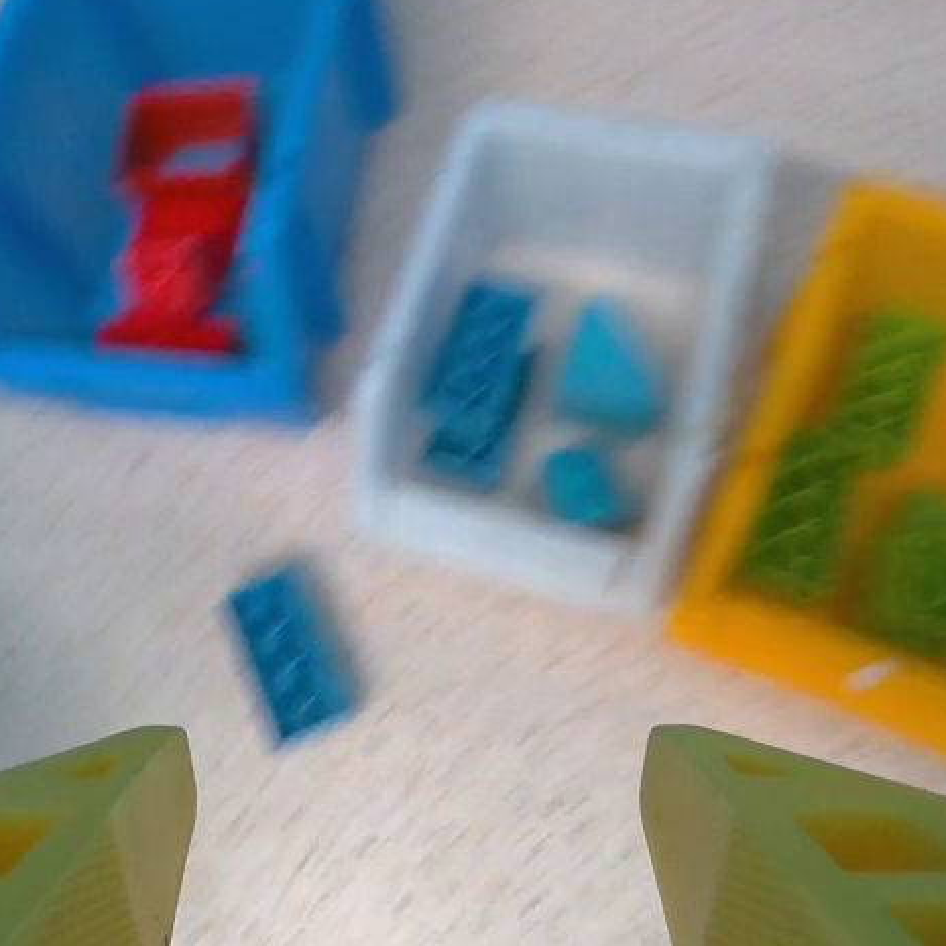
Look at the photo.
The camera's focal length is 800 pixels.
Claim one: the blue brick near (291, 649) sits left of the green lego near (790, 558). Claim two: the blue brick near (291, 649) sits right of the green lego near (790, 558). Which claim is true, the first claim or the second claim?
the first claim
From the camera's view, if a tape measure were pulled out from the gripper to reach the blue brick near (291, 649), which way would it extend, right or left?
left
